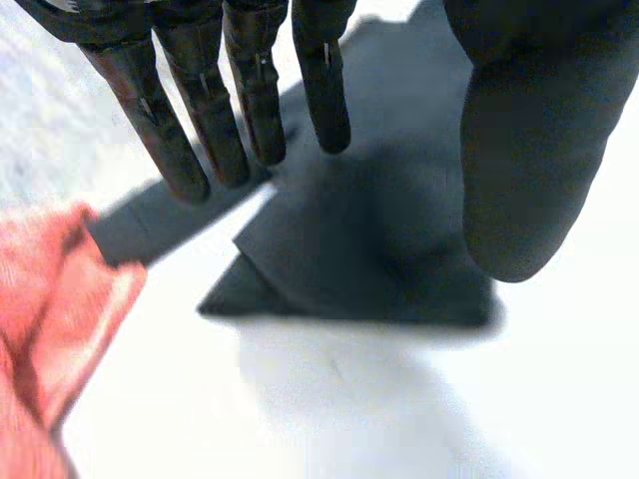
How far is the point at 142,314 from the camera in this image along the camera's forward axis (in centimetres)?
23.1

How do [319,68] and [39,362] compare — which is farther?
[39,362]

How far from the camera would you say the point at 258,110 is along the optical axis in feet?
0.47

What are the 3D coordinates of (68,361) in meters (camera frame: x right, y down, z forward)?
(-0.138, 0.065, 0.213)

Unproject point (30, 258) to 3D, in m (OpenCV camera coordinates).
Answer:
(-0.184, 0.010, 0.246)

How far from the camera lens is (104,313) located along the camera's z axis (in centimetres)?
23.6

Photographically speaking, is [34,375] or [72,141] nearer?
[34,375]

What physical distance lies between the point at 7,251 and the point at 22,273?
0.071 feet

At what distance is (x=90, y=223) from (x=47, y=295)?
0.289ft

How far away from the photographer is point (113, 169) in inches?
21.65

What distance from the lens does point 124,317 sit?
0.23 m

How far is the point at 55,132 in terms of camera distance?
502 millimetres

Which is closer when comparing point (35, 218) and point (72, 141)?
point (35, 218)

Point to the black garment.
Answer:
(359, 259)

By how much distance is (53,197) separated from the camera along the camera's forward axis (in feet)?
1.69

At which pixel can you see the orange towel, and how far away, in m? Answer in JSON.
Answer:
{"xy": [50, 330], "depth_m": 0.220}

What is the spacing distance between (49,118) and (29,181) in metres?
0.09

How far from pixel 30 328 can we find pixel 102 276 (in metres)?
0.05

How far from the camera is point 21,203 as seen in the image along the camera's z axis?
19.59 inches
